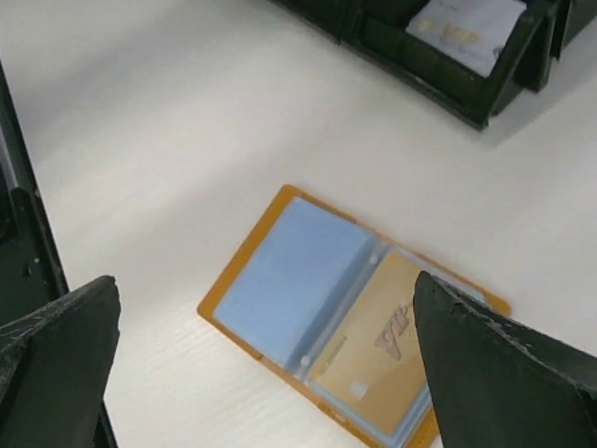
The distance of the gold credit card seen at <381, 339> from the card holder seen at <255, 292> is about 8.3 cm.
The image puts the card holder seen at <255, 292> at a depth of 32.3 cm.
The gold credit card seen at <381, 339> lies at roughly 28.7 cm from the camera.
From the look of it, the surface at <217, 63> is 42.9 cm from the camera.
